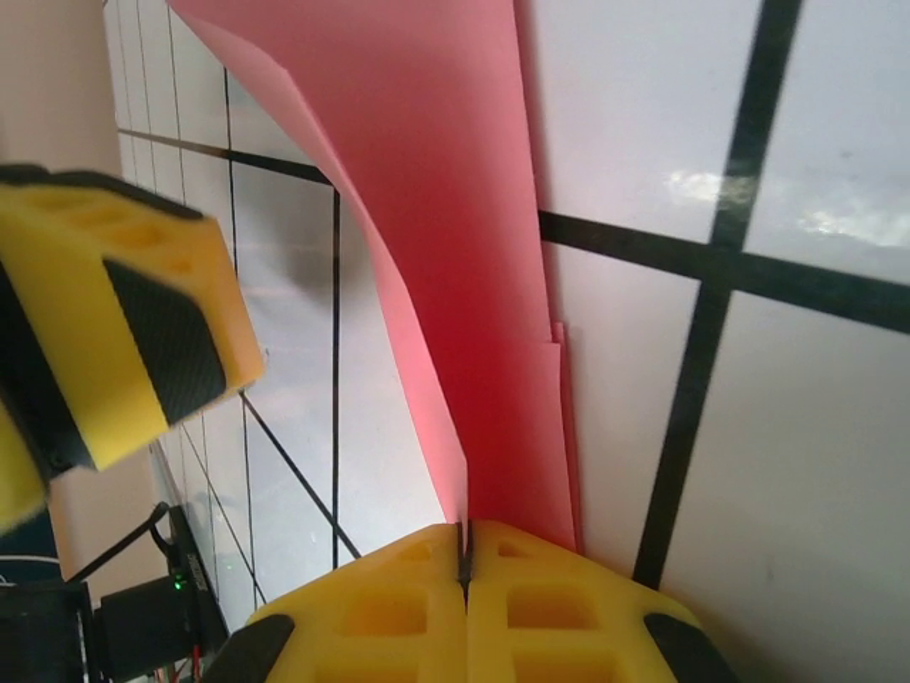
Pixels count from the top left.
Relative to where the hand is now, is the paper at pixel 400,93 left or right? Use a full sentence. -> Aligning the TCP with the paper at pixel 400,93 requires a shift to the left.
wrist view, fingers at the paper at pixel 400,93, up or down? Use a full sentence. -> In my own camera frame, to point at the paper at pixel 400,93 I have to go up.
